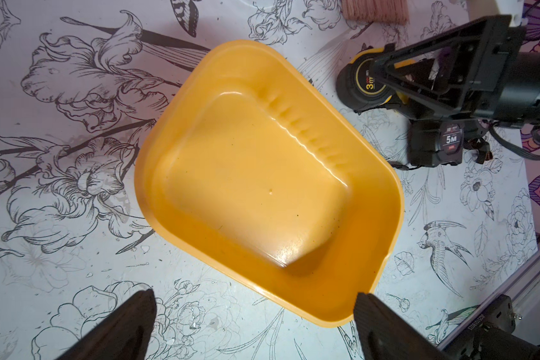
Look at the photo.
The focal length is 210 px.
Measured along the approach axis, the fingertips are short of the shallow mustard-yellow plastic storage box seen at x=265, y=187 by 15 centimetres.
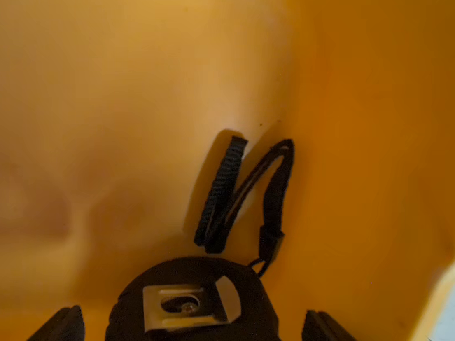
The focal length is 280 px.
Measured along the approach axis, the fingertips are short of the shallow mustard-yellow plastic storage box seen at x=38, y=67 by 4 centimetres.
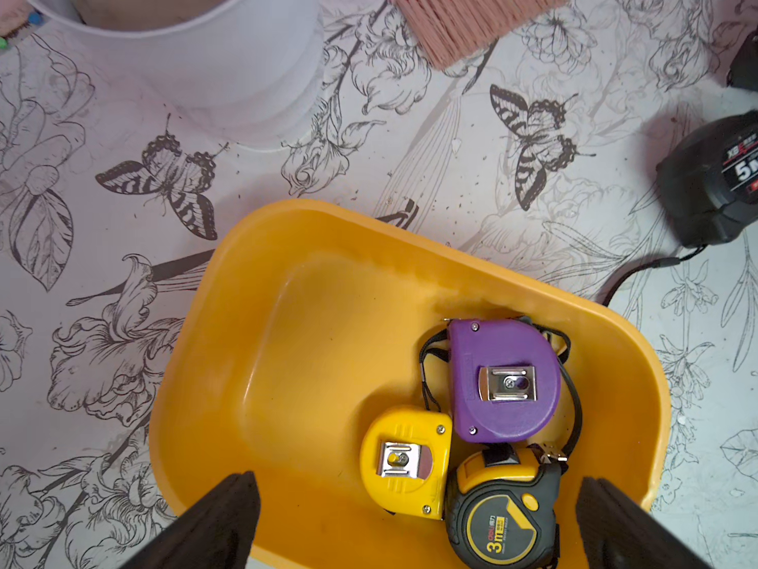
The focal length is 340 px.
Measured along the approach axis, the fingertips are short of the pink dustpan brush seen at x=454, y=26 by 24 centimetres.
